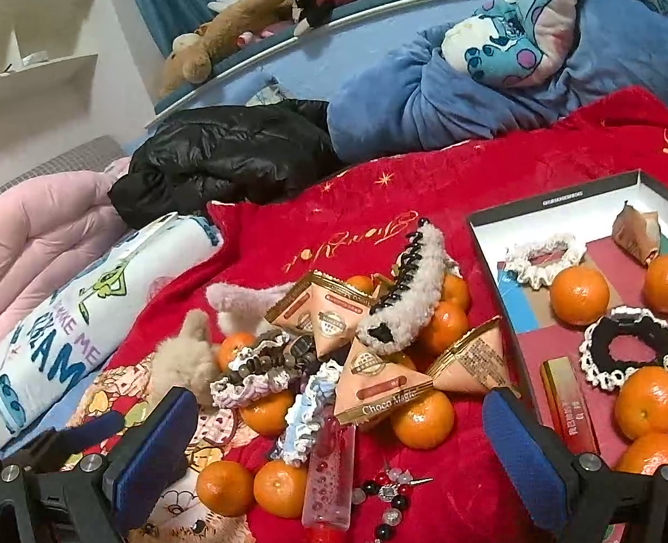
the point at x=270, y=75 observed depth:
106.6 cm
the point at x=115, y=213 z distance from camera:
103.9 cm
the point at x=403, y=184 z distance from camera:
52.7 cm
